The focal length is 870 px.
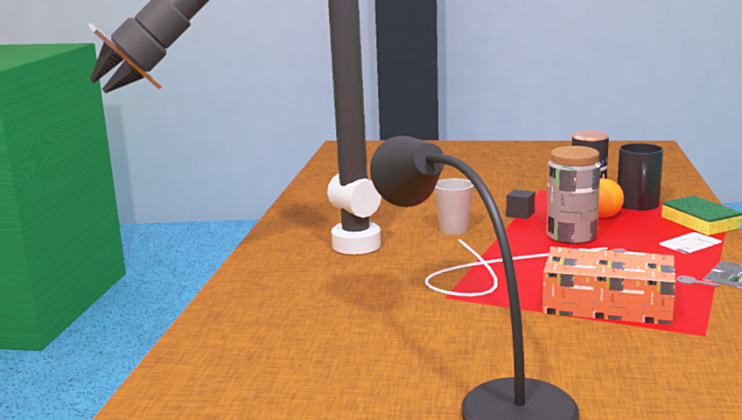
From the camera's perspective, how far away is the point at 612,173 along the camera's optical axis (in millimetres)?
1780

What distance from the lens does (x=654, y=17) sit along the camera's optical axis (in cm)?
363.6

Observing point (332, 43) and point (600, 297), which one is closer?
point (600, 297)

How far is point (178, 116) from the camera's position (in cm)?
377.4

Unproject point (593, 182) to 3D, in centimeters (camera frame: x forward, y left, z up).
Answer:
(137.2, -35.2, 4.4)

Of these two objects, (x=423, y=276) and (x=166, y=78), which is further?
(x=166, y=78)

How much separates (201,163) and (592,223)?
2.691m

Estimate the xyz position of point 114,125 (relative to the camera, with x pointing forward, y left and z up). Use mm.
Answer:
(3787, 1119, 368)

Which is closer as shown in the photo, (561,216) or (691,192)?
(561,216)

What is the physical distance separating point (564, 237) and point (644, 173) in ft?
0.705

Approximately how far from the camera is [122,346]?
276.2 centimetres

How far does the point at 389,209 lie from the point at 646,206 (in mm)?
460

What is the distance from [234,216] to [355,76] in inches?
105.23

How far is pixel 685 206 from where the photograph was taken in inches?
58.09

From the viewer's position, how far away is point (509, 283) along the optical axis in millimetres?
890

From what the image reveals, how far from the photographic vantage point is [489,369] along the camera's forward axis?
1.025m

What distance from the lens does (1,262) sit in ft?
8.762
